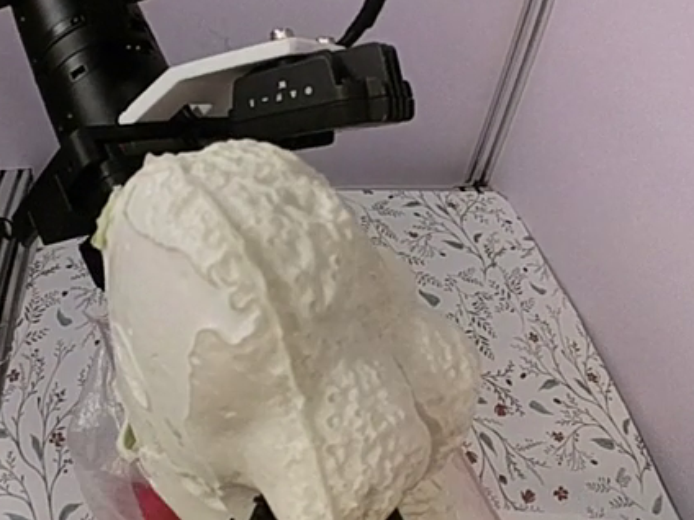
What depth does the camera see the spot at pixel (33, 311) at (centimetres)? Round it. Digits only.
56

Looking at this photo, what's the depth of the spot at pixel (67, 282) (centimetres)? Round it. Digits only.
61

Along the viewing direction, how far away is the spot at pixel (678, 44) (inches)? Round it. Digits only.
20

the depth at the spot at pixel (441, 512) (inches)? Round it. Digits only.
4

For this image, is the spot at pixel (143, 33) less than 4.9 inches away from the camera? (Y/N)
N

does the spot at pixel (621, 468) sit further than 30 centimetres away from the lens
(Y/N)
Y

